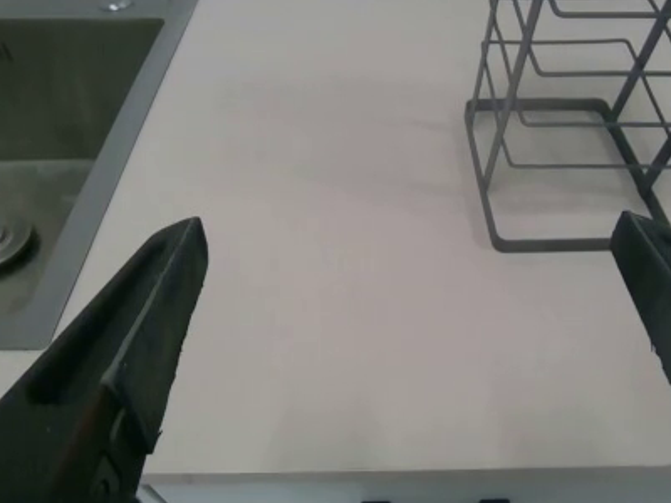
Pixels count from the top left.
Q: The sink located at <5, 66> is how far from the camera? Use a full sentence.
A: In camera coordinates, the sink located at <5, 66> has a depth of 57.8cm.
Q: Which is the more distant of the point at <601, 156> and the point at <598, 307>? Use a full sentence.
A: Checking the point at <601, 156> against the point at <598, 307>, the farther from the camera turns out to be the point at <601, 156>.
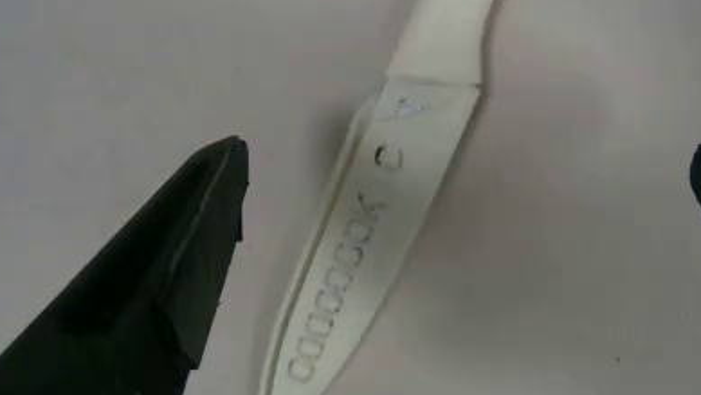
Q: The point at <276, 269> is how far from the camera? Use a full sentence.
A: In camera coordinates, the point at <276, 269> has a depth of 15.9cm.
